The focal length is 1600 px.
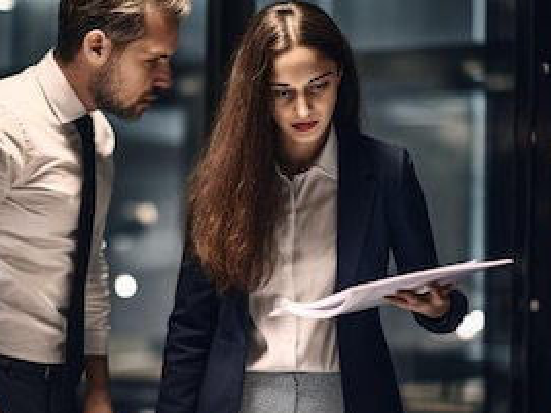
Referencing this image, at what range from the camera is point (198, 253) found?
2.85 meters

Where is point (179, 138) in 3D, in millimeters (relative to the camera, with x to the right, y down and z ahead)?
(-380, -269, 6351)

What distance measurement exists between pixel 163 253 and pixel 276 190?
127 inches

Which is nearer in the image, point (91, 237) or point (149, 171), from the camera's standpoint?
point (91, 237)

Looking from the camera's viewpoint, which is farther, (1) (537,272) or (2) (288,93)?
(1) (537,272)

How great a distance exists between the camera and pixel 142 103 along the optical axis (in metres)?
3.10

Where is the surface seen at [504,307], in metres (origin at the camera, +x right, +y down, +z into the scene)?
(0.62, 0.27, 4.34)

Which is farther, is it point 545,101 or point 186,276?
point 545,101

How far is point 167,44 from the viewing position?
10.1ft

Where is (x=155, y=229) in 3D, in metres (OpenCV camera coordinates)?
(-0.47, 0.09, 6.20)

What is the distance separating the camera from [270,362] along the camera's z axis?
282cm

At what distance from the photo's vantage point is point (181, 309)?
2854 mm

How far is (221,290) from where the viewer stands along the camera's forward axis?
282cm

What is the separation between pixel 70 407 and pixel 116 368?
344 centimetres

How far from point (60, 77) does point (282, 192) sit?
0.49 m

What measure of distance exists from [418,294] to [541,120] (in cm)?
171

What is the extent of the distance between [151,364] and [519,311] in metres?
2.50

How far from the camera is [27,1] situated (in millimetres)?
5293

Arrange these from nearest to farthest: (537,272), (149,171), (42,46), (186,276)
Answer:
(186,276), (537,272), (42,46), (149,171)

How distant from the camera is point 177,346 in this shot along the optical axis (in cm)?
283

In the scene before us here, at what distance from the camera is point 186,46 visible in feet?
19.8

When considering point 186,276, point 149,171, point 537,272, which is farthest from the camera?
point 149,171

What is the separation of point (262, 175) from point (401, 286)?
64 cm
